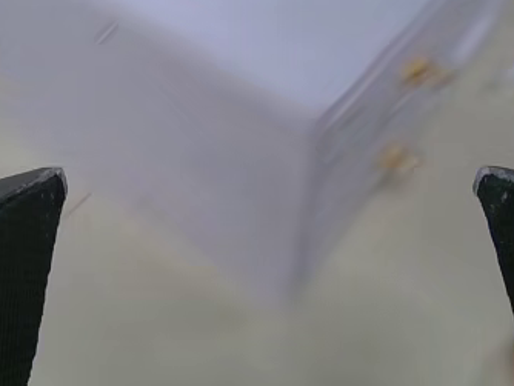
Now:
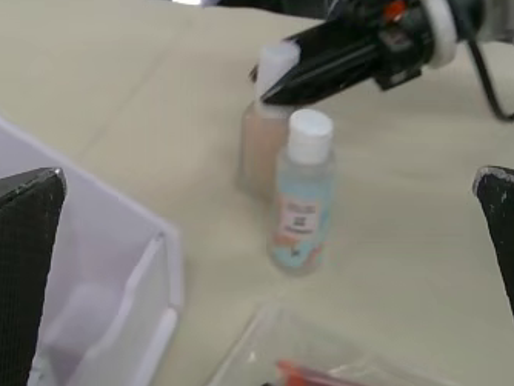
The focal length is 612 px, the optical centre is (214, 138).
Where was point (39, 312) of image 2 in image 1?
on the gripper
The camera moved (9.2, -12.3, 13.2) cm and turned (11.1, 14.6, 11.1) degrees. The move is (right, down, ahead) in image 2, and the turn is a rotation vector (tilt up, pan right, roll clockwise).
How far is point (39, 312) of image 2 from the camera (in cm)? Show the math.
In image 1: it moves with the camera, so can't triangulate
Estimated depth ≈ 8.8 cm
